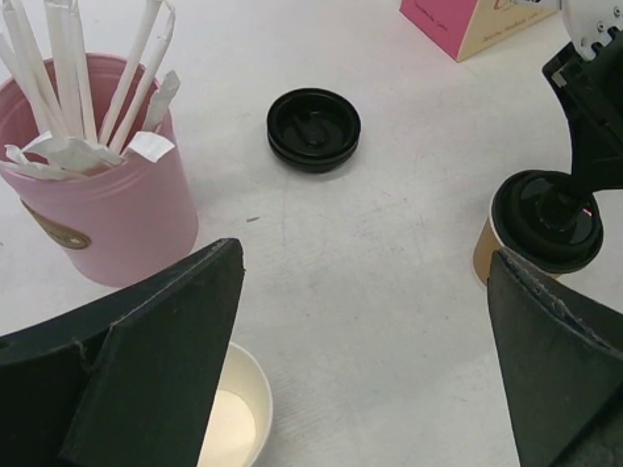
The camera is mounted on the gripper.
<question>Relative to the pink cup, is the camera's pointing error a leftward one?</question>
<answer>No.</answer>
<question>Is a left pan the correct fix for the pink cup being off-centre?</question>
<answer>Yes.</answer>
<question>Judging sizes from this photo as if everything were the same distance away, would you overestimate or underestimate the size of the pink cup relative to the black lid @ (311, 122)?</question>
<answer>Overestimate.</answer>
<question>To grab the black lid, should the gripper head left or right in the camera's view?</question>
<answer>Left.</answer>
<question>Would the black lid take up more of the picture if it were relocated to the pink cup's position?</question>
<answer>Yes.</answer>
